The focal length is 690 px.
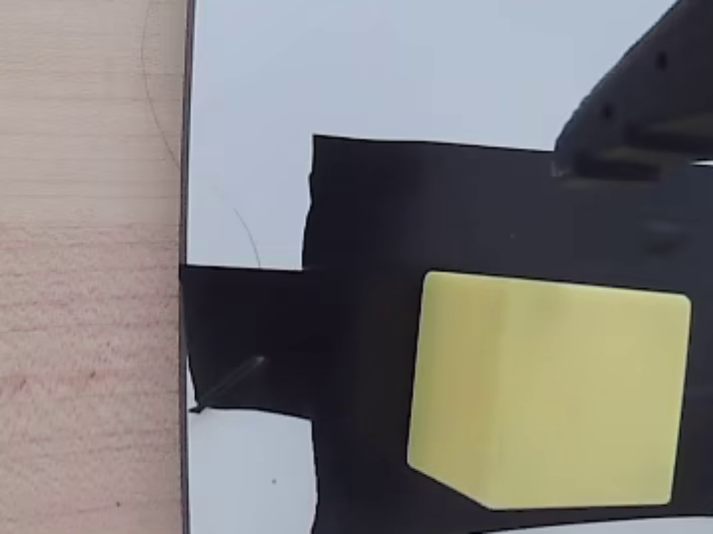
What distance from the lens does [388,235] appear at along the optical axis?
7.52 inches

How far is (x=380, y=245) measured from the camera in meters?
0.190

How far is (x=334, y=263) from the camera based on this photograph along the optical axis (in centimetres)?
18.7

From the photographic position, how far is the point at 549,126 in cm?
20.3

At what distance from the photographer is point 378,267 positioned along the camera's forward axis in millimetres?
190

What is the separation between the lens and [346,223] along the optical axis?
0.189 metres

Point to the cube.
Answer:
(551,390)
